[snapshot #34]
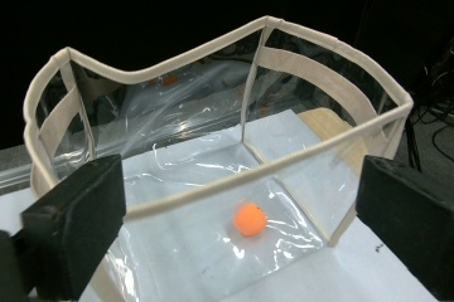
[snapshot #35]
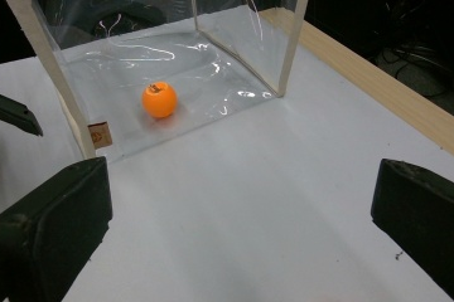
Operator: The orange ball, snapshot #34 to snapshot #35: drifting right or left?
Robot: Left.
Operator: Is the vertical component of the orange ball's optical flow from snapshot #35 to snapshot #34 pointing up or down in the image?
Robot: Down.
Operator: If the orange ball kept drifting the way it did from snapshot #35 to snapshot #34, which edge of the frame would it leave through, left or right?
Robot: Right.
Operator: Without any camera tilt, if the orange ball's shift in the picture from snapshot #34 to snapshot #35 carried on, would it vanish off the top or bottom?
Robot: Top.
